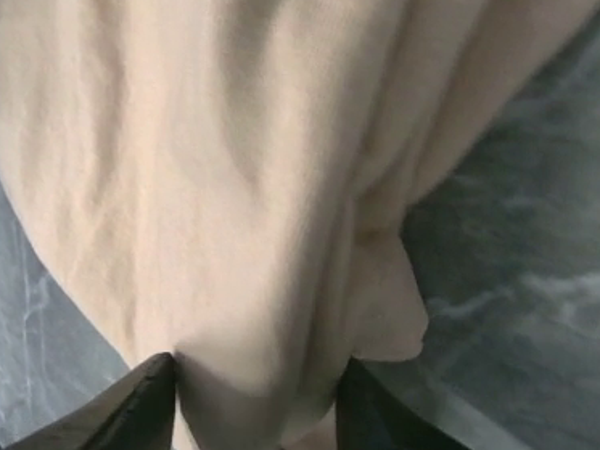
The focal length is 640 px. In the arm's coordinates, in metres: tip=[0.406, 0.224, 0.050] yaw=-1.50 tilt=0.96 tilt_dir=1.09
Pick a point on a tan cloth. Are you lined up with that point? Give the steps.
Tan cloth: at (217, 97)
Going straight down, the gripper lands at: (251, 369)
Offset right in the picture ≈ 0.018 m (measured parallel to the ground, though from here the point appears left of the landing spot)
Offset up in the picture ≈ 0.065 m
Picture right, in the arm's axes = (cos(yaw), sin(yaw)) = (cos(-1.50), sin(-1.50)) = (0.071, -0.997)
Picture up, in the arm's axes = (-sin(yaw), cos(yaw)) = (0.997, 0.071)
Move = offset right × picture right + offset up × picture up = 0.018 × (0.071, -0.997) + 0.065 × (0.997, 0.071) = (0.066, -0.013) m
Goal = tip + move = (0.406, 0.224) + (0.066, -0.013) = (0.472, 0.211) m
Distance to move = √(0.066² + (-0.013)²) = 0.067 m
Lined up (within 0.02 m)? 0.067 ≥ 0.02, so no
